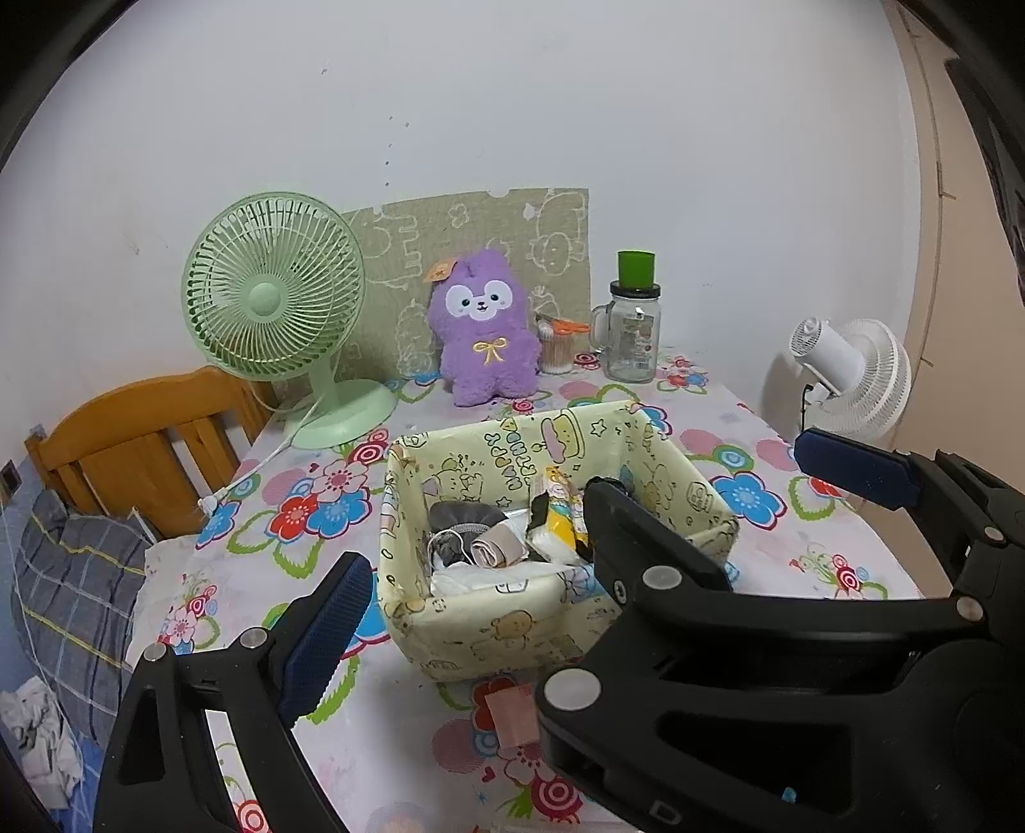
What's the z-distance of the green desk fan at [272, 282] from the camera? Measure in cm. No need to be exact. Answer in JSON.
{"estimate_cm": 31}
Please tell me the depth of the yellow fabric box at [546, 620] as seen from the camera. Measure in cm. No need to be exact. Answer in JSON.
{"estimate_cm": 18}
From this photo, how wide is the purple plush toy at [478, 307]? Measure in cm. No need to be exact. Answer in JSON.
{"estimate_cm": 12}
